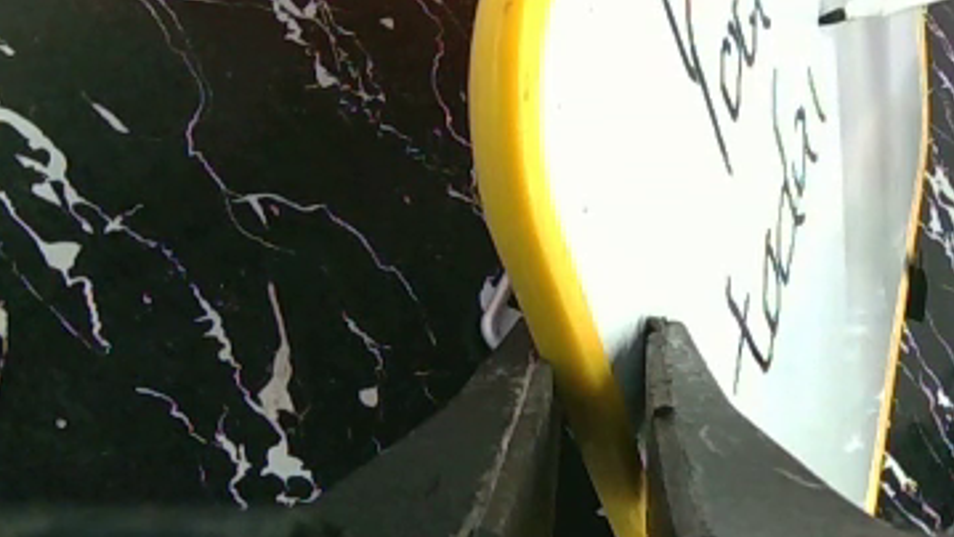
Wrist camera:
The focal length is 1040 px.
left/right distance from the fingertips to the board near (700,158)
right 1.7 cm
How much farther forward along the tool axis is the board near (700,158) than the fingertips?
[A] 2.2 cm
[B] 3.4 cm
[B]
